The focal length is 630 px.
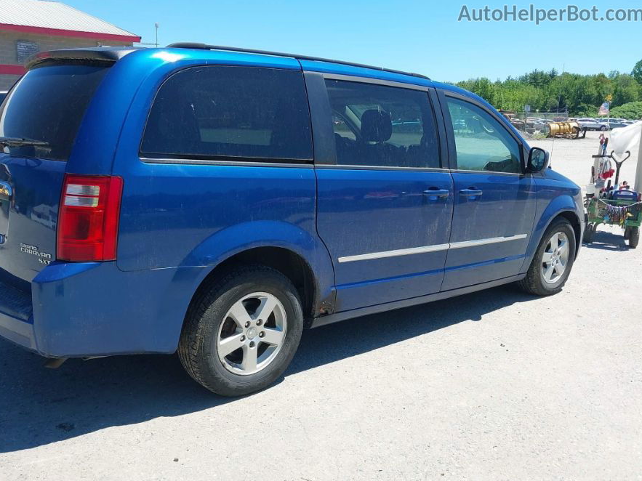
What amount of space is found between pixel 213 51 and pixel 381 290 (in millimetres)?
1988

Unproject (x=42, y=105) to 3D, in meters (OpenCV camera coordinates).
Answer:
(-1.58, -0.76, 3.53)

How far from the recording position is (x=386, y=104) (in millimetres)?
4562

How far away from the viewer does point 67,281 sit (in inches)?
119

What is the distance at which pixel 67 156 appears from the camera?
317 cm

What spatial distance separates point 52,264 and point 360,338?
8.37 ft

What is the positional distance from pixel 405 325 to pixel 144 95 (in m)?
3.00

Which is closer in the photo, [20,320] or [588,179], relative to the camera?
[20,320]

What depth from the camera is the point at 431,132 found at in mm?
4838

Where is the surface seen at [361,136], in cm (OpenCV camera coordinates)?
(28, -71, 432)

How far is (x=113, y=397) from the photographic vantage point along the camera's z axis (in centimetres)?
373

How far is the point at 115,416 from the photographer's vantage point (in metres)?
3.50

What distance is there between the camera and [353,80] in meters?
4.35

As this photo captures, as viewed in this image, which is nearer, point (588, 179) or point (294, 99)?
point (294, 99)

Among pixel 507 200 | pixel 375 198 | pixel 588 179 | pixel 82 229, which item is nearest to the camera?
pixel 82 229

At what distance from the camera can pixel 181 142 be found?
335cm

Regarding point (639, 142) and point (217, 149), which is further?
point (639, 142)

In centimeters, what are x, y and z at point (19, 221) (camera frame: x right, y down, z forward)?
(-161, -10, 331)

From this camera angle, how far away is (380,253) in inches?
173

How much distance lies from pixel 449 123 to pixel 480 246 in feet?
3.43

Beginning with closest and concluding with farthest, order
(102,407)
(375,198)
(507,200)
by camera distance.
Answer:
(102,407), (375,198), (507,200)

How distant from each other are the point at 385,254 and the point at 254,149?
1297 millimetres

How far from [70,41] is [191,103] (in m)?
31.0
